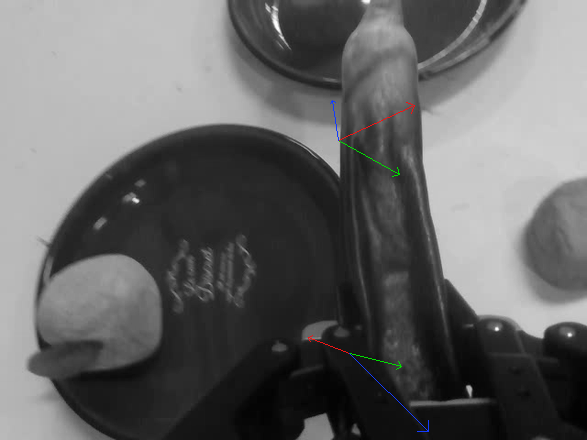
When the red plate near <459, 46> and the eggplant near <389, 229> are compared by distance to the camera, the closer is the eggplant.
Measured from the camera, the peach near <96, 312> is 326 mm away.
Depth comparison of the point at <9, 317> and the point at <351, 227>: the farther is the point at <9, 317>.
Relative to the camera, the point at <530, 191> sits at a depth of 378 mm.
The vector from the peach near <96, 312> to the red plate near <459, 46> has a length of 319 mm.
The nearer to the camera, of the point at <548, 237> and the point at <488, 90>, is the point at <548, 237>.
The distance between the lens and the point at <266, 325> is 369 mm.
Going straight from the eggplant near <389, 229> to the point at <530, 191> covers 242 mm.
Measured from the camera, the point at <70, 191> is 451 mm away.
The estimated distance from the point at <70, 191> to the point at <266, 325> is 205 mm.
